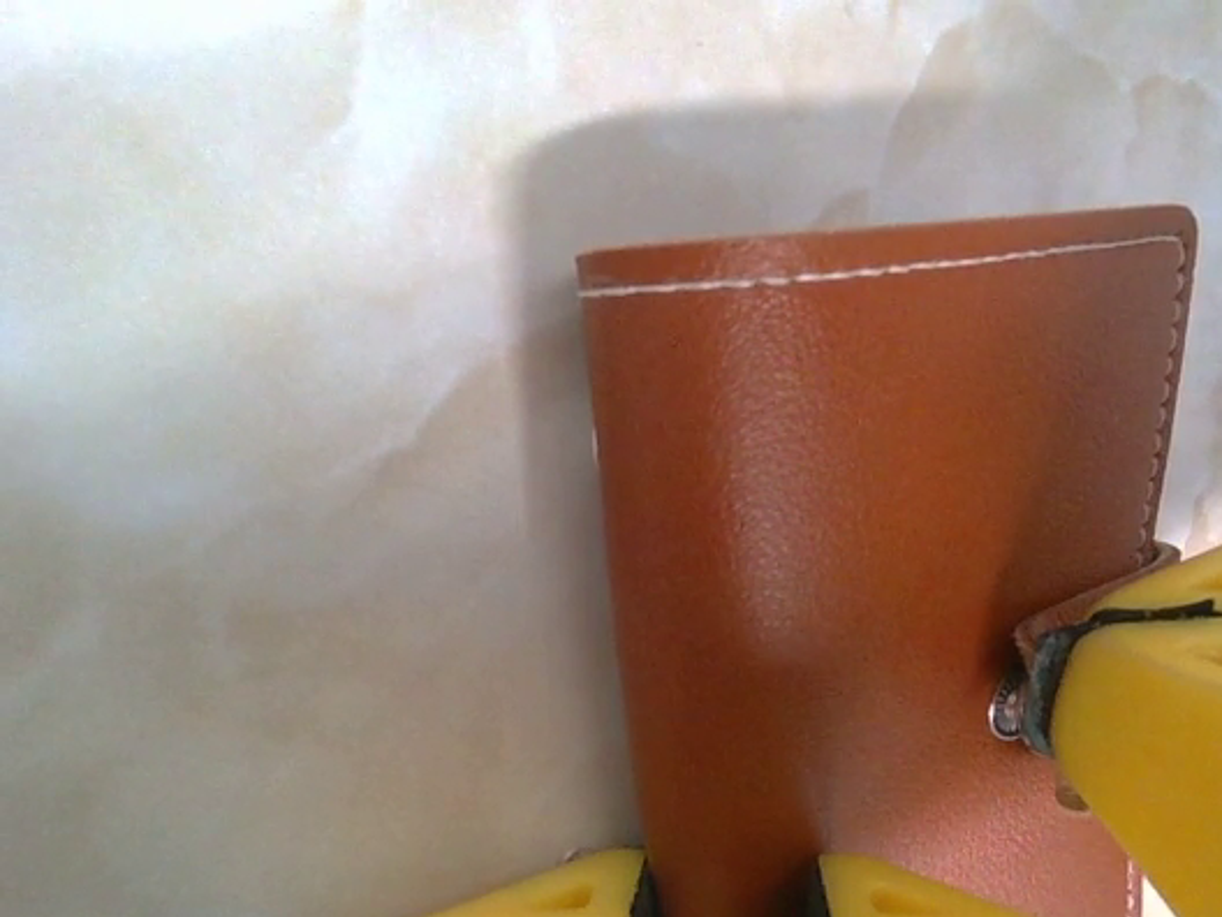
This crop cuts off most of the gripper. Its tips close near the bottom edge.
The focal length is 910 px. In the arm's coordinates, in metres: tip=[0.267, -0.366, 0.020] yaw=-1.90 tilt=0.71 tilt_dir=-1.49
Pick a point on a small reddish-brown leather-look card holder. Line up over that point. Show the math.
Small reddish-brown leather-look card holder: pixel (882, 441)
Where the gripper would land: (733, 896)
Offset right in the image ≈ 0.007 m
Offset up in the image ≈ 0.047 m
Image right, in the arm's axes = (cos(yaw), sin(yaw)) = (cos(-1.90), sin(-1.90)) = (-0.323, -0.946)
Image up, in the arm's axes = (-sin(yaw), cos(yaw)) = (0.946, -0.323)
Move = offset right × image right + offset up × image up = 0.007 × (-0.323, -0.946) + 0.047 × (0.946, -0.323) = (0.042, -0.022) m
New position = tip + move = (0.267, -0.366) + (0.042, -0.022) = (0.309, -0.388) m
Distance to move = √(0.042² + (-0.022)²) = 0.047 m
Lined up to begin with (within 0.02 m)? 0.047 ≥ 0.02, so no
